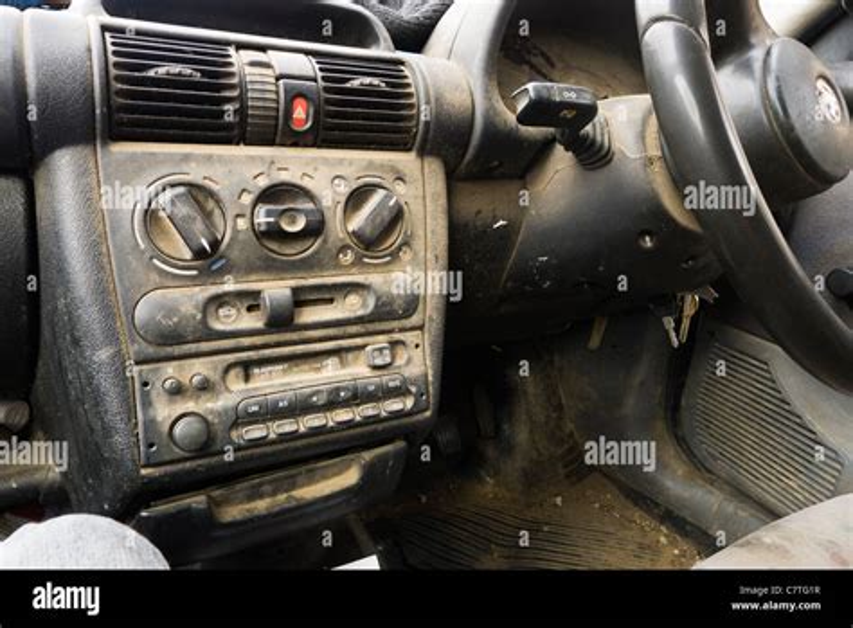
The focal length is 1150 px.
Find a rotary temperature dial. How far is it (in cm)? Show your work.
Location: (186, 224)
Edges: (153, 202), (220, 245)
Size in pixels = √((220 − 153)² + (245 − 202)²) = 80 px
Physical size ≈ 5.3 cm
Distance from the camera = focal length × physical size ÷ size in pixels = 1150 × 5.3 ÷ 80 = 76.2 cm
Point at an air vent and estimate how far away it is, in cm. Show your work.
Location: (173, 90)
Edges: (110, 72), (238, 108)
Size in pixels = √((238 − 110)² + (108 − 72)²) = 133 px
Physical size ≈ 8.8 cm
Distance from the camera = focal length × physical size ÷ size in pixels = 1150 × 8.8 ÷ 133 = 76.1 cm
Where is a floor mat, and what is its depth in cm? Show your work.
Location: (533, 531)
Edges: (371, 524), (699, 549)
Size in pixels = √((699 − 371)² + (549 − 524)²) = 329 px
Physical size ≈ 33.7 cm
Distance from the camera = focal length × physical size ÷ size in pixels = 1150 × 33.7 ÷ 329 = 117.8 cm
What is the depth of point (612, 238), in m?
0.91
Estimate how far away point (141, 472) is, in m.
0.74
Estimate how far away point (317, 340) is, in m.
0.81
